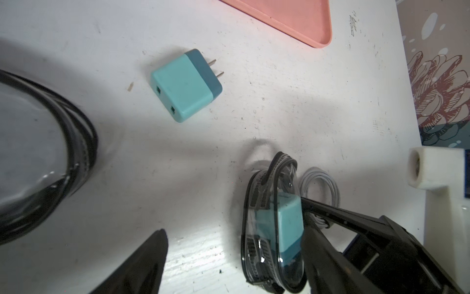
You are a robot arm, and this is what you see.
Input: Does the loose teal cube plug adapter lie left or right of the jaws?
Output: left
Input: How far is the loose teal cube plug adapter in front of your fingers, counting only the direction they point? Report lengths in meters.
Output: 0.073 meters
